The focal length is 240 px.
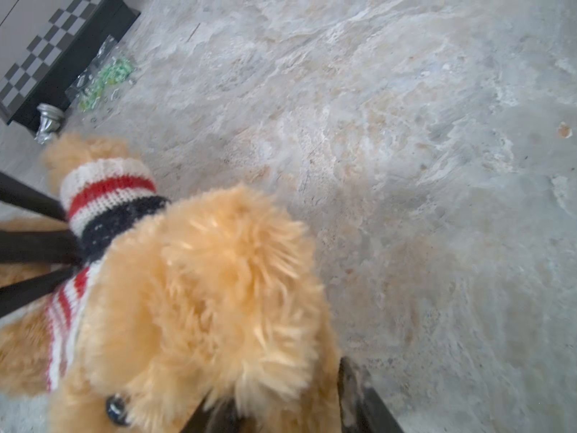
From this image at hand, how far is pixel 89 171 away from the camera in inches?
5.05

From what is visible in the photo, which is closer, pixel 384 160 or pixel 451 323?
pixel 451 323

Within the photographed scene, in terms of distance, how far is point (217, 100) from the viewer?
0.935ft

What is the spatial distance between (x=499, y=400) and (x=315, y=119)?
23.0cm

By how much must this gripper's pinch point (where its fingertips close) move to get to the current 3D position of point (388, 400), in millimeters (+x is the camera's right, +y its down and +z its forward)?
(65, 52, 56)

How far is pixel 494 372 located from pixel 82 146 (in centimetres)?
26.6

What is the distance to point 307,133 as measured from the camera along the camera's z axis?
23.2cm

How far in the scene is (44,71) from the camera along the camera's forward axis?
1.179 feet

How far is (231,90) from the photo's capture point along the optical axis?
28.4 centimetres

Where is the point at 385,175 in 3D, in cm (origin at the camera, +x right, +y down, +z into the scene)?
(7.7, -3.0, 19.6)

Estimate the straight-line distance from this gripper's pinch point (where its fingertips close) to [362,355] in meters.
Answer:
0.09

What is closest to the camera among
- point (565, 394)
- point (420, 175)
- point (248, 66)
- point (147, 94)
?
point (565, 394)

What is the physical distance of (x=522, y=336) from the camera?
139 millimetres

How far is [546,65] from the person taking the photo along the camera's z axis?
18.8 cm

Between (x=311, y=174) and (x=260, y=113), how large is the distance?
0.09 meters

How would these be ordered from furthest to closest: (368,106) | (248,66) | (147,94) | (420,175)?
(147,94)
(248,66)
(368,106)
(420,175)

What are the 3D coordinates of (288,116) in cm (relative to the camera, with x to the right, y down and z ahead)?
(-0.1, -9.1, 24.6)

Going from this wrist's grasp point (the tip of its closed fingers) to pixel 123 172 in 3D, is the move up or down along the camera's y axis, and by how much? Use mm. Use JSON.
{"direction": "up", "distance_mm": 79}

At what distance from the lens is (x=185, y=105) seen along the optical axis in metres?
0.30

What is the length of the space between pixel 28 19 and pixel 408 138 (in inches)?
29.65

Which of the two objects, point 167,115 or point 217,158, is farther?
point 167,115

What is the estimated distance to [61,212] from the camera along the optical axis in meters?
0.14

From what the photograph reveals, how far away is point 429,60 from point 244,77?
0.605 feet

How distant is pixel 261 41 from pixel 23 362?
0.34m

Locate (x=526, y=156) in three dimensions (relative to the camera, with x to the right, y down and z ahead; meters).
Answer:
(0.163, -0.038, 0.171)

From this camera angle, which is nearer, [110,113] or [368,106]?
[368,106]

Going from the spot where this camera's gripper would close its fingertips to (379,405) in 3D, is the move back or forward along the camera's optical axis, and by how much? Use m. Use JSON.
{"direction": "back", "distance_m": 0.026}
